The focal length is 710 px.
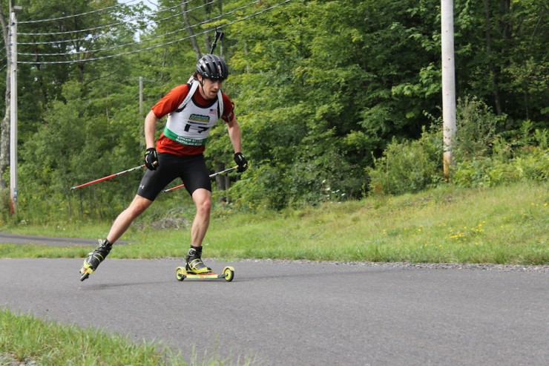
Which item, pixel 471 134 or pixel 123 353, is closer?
pixel 123 353

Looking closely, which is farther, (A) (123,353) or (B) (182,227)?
(B) (182,227)

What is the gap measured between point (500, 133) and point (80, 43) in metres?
32.9

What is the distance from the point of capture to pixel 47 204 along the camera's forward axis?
31.3 meters

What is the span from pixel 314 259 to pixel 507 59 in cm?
1365

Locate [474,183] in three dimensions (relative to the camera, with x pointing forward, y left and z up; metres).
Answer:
(14.89, -4.21, 0.00)

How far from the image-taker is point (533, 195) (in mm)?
12367

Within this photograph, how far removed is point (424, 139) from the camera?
17.0 m

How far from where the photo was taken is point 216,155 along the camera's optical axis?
3219cm

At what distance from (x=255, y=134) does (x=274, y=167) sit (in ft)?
3.98

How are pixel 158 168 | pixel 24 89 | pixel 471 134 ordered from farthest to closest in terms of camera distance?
pixel 24 89 > pixel 471 134 > pixel 158 168

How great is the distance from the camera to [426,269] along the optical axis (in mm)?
7742

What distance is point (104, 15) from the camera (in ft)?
143

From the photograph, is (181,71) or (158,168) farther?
(181,71)

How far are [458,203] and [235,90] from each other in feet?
52.3

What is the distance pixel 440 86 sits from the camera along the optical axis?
19.5 metres

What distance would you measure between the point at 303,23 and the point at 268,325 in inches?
741

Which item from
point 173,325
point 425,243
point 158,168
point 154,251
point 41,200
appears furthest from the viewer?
point 41,200

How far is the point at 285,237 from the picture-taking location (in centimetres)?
1544

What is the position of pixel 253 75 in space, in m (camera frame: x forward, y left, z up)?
(23.70, 0.71, 3.61)

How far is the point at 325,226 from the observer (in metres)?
15.7

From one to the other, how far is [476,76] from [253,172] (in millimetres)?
7544

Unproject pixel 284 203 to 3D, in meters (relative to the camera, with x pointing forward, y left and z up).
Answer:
(21.00, -0.30, -0.62)
